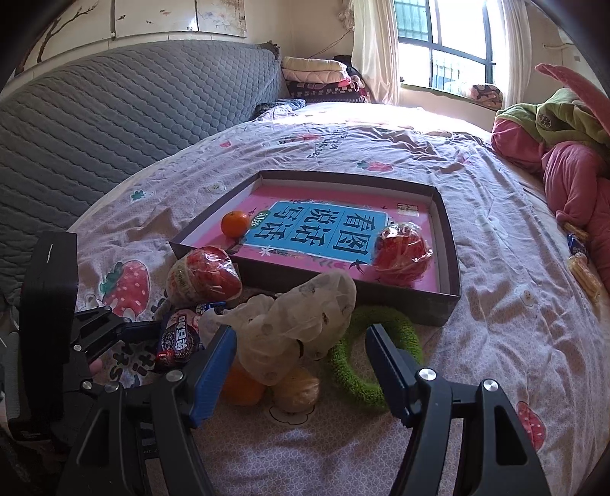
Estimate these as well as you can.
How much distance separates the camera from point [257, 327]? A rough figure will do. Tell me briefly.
Somewhere near 12 cm.

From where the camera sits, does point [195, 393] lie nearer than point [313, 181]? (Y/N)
Y

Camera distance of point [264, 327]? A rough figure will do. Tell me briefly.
About 12 cm from the camera.

